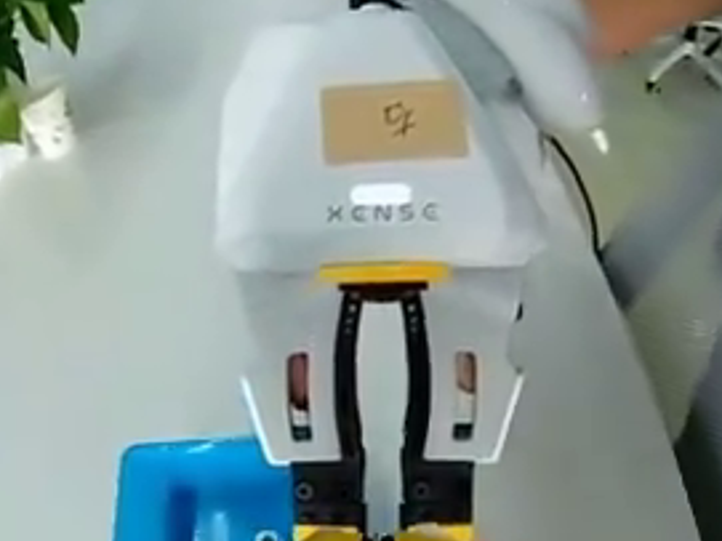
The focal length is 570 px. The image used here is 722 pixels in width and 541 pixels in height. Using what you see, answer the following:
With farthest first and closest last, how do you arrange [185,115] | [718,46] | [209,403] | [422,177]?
[718,46] → [185,115] → [209,403] → [422,177]

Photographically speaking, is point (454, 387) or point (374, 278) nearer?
point (374, 278)

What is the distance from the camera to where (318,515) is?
0.161 metres

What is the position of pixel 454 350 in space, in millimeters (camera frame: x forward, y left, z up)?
(162, -27, -23)

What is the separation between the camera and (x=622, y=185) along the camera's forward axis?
1.568 meters

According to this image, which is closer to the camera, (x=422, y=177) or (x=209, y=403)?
(x=422, y=177)

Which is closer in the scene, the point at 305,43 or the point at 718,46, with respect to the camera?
the point at 305,43

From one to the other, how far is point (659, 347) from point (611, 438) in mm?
108

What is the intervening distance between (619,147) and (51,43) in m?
1.646

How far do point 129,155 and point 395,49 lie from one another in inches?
20.94

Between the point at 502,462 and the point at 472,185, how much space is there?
252mm

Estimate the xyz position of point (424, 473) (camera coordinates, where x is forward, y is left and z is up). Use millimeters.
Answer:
(161, -19, -61)

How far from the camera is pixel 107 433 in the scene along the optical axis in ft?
1.121

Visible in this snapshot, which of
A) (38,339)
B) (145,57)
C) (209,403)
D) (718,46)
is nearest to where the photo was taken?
(209,403)

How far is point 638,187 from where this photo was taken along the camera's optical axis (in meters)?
1.547

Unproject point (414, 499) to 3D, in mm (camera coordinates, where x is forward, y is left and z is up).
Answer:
(161, -16, -70)

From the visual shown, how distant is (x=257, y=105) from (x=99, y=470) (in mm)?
310

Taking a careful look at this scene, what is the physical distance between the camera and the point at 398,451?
1.046 ft

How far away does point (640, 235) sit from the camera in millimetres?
380

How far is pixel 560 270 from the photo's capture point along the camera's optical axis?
39.7cm

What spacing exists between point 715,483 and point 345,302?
30.2 cm

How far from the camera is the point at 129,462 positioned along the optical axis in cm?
27.2

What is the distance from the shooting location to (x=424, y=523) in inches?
6.30
